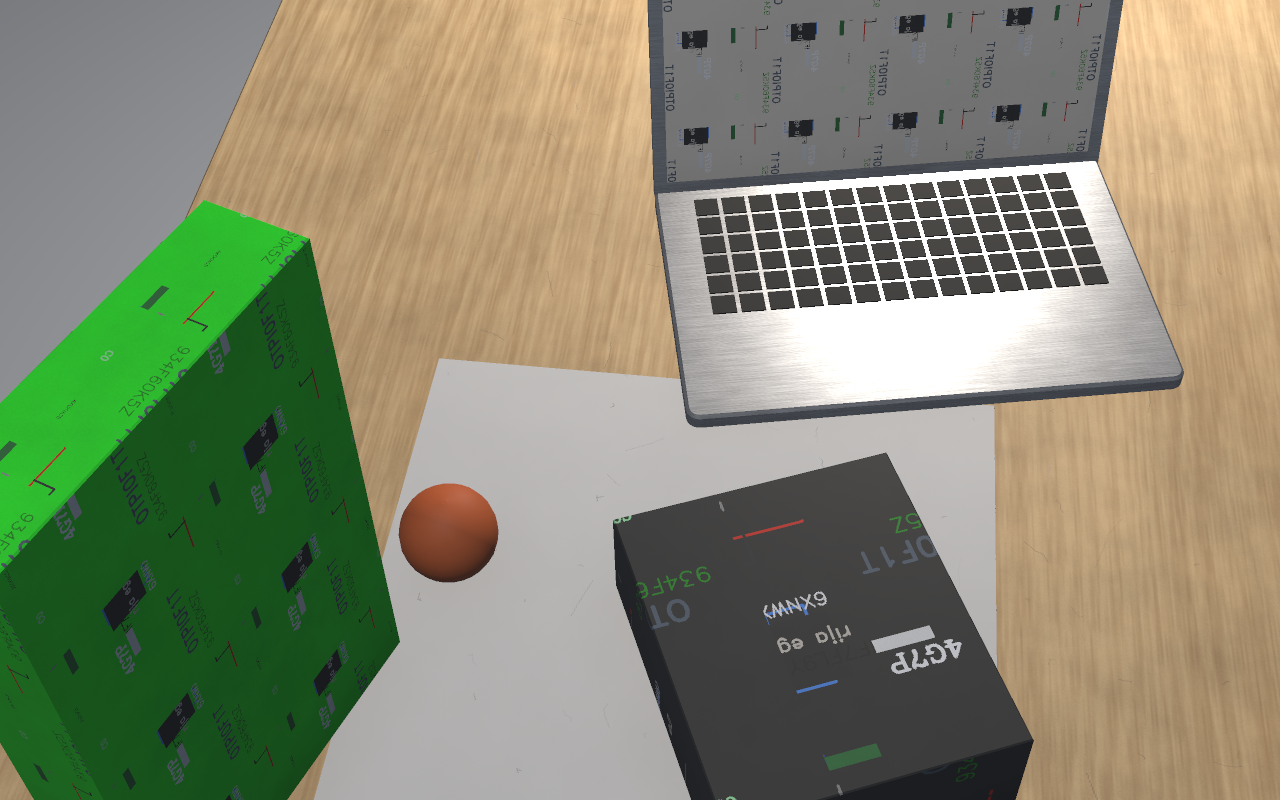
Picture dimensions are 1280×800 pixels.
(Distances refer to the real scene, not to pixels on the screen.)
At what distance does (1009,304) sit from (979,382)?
7.4 centimetres

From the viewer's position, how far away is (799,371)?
1.069 metres

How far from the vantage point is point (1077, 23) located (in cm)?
112.8

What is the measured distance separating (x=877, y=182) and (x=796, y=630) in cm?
41.9

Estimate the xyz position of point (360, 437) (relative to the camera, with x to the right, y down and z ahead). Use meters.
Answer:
(-0.175, 0.023, 1.055)

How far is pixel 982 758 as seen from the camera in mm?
833

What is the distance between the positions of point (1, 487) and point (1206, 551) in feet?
2.209

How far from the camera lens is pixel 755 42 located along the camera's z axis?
1116 mm

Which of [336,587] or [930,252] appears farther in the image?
[930,252]

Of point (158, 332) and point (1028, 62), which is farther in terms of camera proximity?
point (1028, 62)

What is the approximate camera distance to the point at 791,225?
45.54 inches

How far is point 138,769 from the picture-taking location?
2.431ft

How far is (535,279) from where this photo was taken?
114.5 cm

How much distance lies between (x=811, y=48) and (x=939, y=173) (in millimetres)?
140

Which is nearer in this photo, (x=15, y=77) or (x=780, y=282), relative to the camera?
(x=780, y=282)

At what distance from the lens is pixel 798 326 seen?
1.095m

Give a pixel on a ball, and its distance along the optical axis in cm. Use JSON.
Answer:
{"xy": [448, 532], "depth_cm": 94.1}

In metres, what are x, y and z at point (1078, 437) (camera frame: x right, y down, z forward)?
(0.271, 0.023, 1.045)
